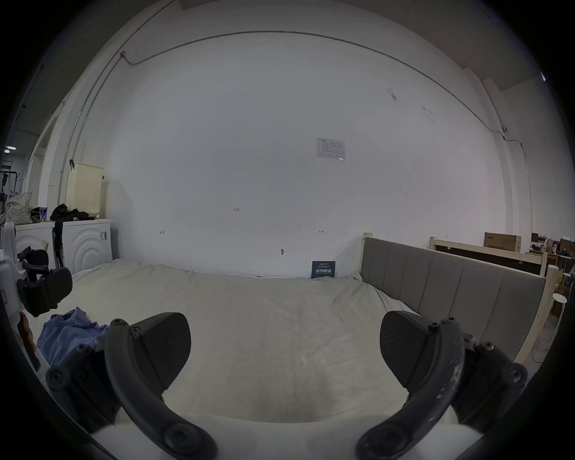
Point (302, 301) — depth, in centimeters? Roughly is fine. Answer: 77 cm.
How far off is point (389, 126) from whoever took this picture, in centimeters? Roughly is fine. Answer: 120 cm.
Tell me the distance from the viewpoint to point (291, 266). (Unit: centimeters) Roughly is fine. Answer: 121 cm.
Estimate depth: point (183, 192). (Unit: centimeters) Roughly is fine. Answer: 113 cm.
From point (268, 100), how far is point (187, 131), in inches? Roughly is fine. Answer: 28 in.
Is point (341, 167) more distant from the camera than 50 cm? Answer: Yes.
